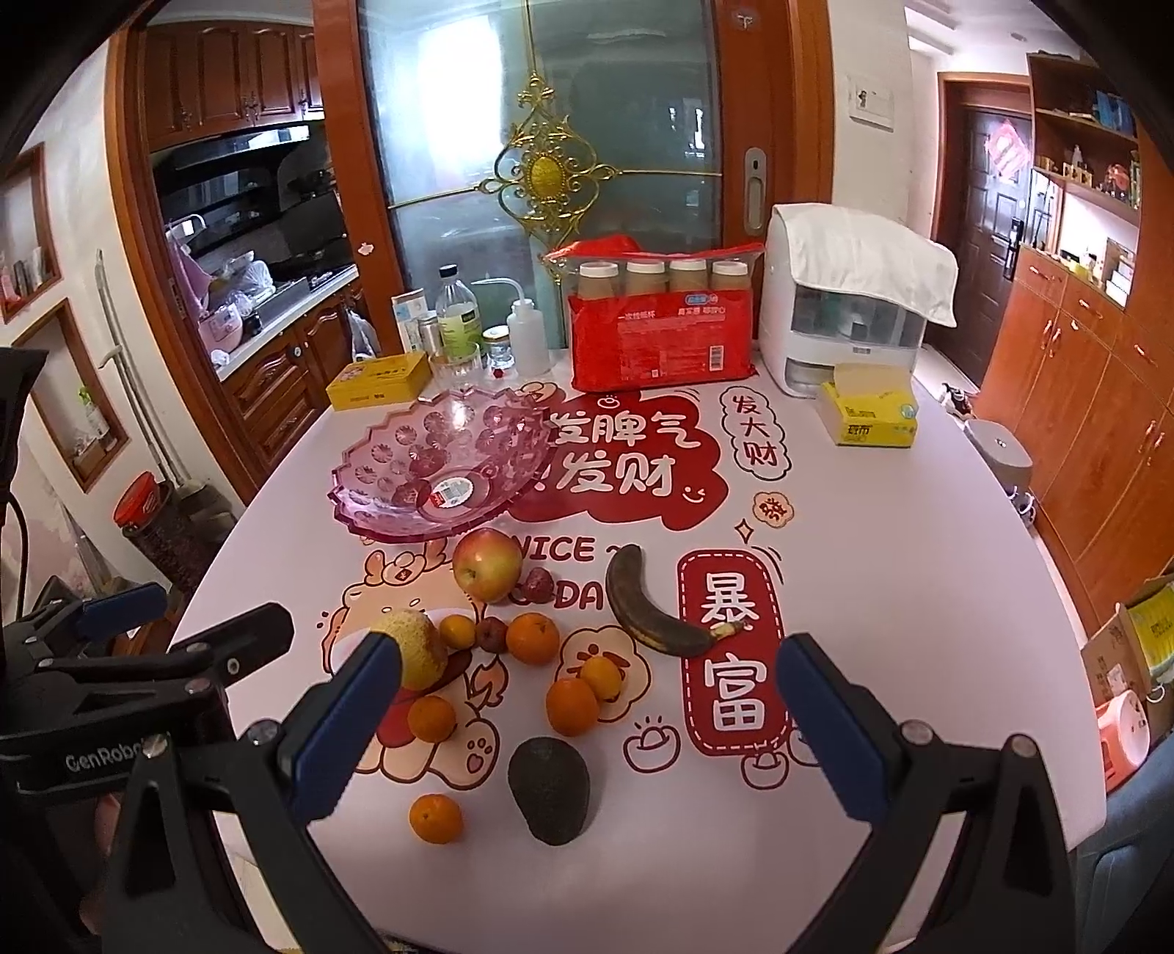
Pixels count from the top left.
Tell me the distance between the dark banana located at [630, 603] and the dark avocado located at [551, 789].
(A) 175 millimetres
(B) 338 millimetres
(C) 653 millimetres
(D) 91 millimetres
A
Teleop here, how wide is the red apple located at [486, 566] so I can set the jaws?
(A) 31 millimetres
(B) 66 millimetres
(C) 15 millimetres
B
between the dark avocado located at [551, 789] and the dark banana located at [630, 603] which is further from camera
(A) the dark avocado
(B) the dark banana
B
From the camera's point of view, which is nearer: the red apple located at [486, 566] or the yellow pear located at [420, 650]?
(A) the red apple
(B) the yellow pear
B
